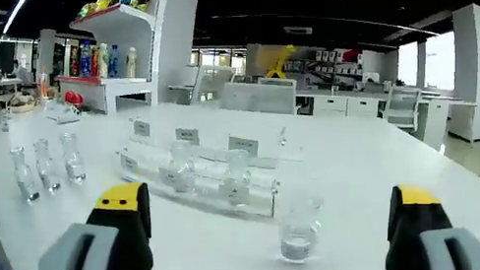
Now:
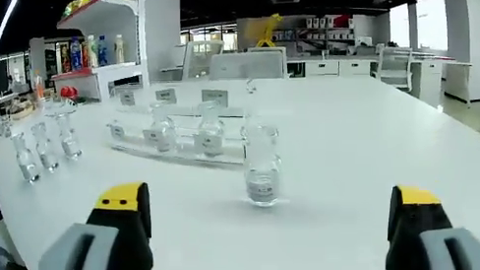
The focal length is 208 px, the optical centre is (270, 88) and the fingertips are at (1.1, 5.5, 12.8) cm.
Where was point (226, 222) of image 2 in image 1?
out of view
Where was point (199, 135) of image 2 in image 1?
[225, 184]
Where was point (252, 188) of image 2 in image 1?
[287, 248]
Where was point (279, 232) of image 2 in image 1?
out of view
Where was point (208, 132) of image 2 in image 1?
[234, 180]
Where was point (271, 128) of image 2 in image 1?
[318, 200]
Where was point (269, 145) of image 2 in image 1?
[314, 213]
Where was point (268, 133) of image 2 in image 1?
[314, 204]
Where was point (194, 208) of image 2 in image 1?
[223, 263]
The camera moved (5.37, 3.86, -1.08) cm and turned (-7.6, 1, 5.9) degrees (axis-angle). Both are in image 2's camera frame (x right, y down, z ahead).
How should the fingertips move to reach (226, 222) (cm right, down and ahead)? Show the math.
Same point in image 1: out of view, so can't triangulate
Depth ≈ 19.3 cm
Right of the camera ≈ -4.8 cm
Down from the camera ≈ 14.8 cm
From the fingertips = (right, down, depth) - fingertips = (-4.8, 14.8, 19.3) - (1.1, 5.5, 12.8) = (-5.9, 9.3, 6.5) cm
Is that point where the fingertips would close? no
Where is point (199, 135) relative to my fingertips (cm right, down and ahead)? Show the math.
Same point in image 1: (225, 184)
Lens distortion: significant, but it mostly cancels in the depth
Without the rotation = (225, 184) rotated by (7.6, -1, -5.9) degrees = (232, 157)
Disparity in x = 232 - 199 = 33 px
Pixels from centre = 232 - 270 = -38 px
Depth = (focal length · move right - pixels from centre · move ahead) / disparity = (208 · 5.37 - (-38) · (-1.08)) / 33 = (1116.96 - 41.04) / 33 = 1075.92 / 33 = 32.6 cm
Right of the camera ≈ -11.9 cm
Down from the camera ≈ 7.8 cm
From the fingertips = (right, down, depth) - fingertips = (-11.9, 7.8, 32.6) - (1.1, 5.5, 12.8) = (-13.0, 2.3, 19.8) cm
Is that point where the fingertips would close? no
